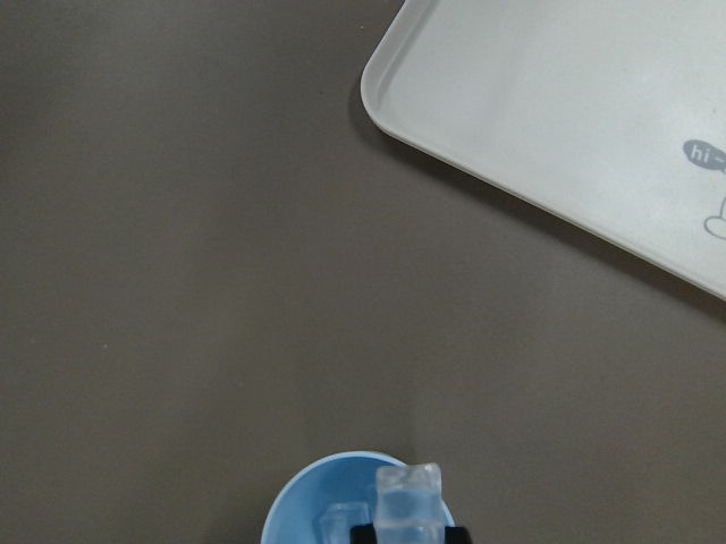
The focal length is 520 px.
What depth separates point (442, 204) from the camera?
0.313 metres

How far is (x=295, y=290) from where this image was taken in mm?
307

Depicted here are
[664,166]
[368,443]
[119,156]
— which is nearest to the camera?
[368,443]

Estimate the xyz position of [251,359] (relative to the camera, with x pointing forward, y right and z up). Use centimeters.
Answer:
(30.0, -6.5, -5.1)

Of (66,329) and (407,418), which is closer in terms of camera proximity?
(407,418)

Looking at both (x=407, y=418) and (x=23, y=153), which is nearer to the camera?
(x=407, y=418)

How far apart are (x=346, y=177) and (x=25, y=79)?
22.7cm

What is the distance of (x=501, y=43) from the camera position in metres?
0.331

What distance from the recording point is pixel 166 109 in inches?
13.22

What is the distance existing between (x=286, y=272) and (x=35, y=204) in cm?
16.6

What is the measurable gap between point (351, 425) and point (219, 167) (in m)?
0.175

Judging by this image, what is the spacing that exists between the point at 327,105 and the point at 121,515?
0.266 meters

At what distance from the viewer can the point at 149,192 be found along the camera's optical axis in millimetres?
325

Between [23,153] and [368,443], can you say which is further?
[23,153]

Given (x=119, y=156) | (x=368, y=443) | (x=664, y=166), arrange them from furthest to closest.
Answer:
(x=119, y=156) > (x=664, y=166) > (x=368, y=443)

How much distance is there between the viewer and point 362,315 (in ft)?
0.991

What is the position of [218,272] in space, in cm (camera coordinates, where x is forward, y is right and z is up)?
(31.2, -8.7, -0.1)

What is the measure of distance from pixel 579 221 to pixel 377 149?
4.96 inches

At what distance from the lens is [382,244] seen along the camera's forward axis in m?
0.310

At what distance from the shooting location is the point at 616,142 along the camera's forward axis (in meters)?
0.313

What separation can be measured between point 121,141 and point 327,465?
9.54 inches

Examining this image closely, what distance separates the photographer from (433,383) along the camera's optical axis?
292mm

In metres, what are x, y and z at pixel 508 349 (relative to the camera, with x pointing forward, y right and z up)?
(0.293, 0.081, -0.044)
